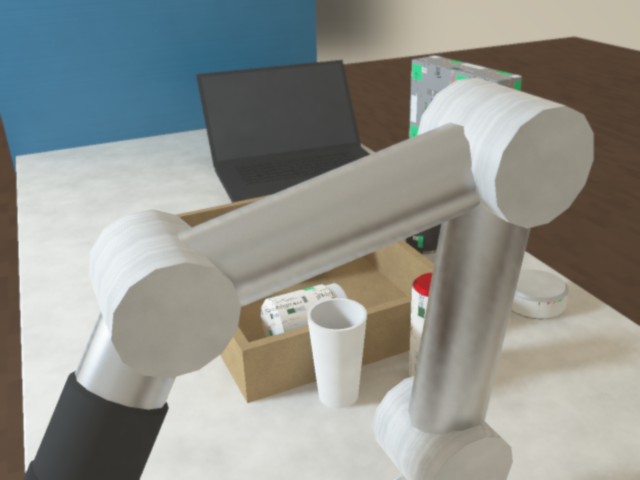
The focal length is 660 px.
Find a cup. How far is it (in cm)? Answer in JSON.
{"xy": [337, 349], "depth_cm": 71.6}
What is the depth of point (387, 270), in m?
1.011
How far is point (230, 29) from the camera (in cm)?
165.6
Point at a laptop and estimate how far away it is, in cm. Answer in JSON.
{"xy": [278, 125], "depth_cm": 150.1}
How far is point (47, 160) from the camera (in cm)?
154.9
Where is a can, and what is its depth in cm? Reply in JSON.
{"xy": [539, 295], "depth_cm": 90.1}
